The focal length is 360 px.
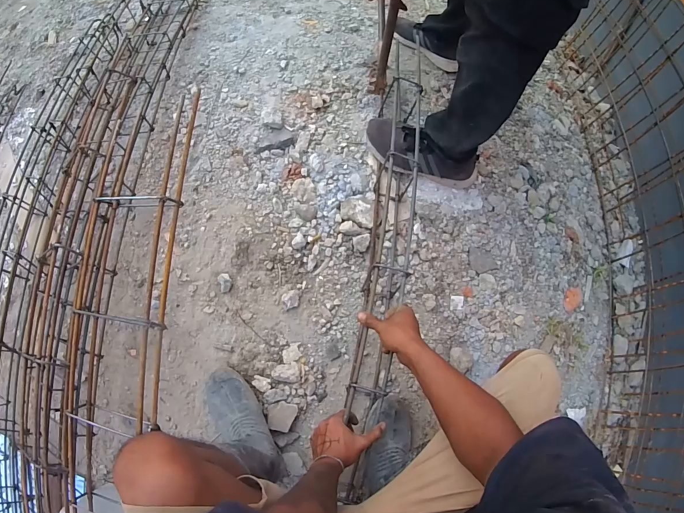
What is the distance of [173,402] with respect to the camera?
64.4 cm

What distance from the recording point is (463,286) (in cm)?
75.2

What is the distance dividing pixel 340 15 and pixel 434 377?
3.466ft

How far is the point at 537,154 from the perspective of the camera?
32.99 inches

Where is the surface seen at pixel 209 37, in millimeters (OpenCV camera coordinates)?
(-373, -671, 881)

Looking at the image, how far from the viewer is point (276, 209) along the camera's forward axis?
77.1cm

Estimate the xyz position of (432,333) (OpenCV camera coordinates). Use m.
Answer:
(0.196, 0.162, 0.732)

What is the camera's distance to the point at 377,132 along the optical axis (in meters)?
0.74

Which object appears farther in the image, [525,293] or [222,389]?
[525,293]

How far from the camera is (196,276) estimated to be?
0.72 meters

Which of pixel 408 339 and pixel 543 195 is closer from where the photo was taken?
pixel 408 339

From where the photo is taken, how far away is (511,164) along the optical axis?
2.729 feet

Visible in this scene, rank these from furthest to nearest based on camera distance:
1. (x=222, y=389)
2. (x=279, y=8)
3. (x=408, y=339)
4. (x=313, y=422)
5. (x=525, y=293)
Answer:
1. (x=279, y=8)
2. (x=525, y=293)
3. (x=313, y=422)
4. (x=222, y=389)
5. (x=408, y=339)

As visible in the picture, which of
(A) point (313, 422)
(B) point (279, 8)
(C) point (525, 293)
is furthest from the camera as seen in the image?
(B) point (279, 8)

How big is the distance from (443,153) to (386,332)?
37.5 centimetres

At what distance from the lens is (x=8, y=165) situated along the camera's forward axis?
69.2 centimetres

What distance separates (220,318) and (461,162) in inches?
23.23

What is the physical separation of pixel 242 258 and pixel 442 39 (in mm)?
751

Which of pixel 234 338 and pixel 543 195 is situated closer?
pixel 234 338

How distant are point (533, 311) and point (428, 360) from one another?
1.455ft

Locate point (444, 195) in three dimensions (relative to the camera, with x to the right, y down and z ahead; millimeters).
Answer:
(240, -135, 793)

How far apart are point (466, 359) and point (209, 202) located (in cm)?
65.6

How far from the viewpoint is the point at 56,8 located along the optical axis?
0.87 meters
